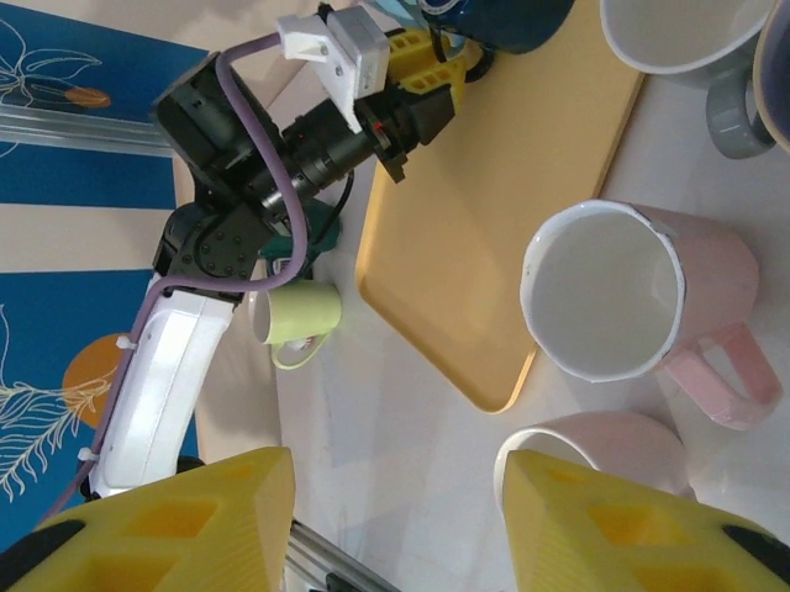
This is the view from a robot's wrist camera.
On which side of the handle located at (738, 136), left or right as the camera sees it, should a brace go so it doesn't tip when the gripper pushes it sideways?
Right

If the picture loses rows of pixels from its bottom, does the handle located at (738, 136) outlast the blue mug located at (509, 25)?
No

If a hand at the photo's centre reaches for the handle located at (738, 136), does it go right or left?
Right

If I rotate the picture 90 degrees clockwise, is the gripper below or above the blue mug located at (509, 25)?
Above

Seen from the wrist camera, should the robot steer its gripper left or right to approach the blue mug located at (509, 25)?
Right

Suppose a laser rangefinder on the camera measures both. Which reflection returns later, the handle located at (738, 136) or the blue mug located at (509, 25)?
The blue mug

